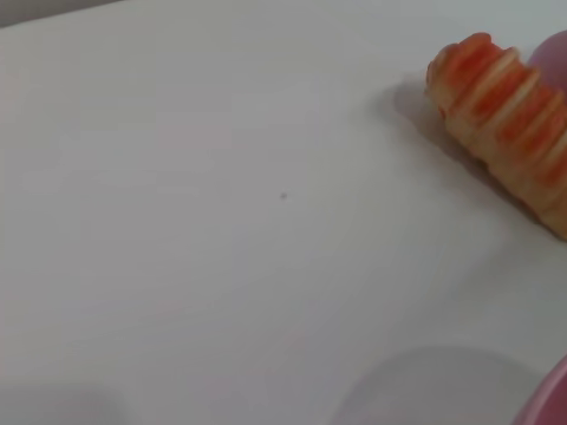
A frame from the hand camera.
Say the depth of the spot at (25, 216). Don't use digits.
two hundred seventy-four millimetres
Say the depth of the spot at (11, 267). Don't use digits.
two hundred sixty millimetres
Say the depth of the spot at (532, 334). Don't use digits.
three hundred sixteen millimetres
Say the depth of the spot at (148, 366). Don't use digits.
two hundred fifty-three millimetres
